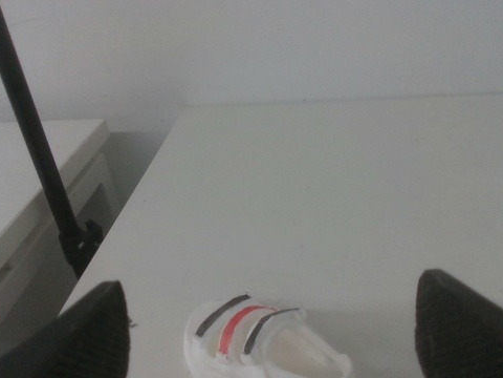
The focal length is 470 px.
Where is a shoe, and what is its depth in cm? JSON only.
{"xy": [260, 343], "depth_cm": 24.7}
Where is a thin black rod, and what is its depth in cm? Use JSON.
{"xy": [30, 137], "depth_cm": 42.9}
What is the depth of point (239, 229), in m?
0.413
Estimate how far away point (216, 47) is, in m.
0.610
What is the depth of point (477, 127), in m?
0.533
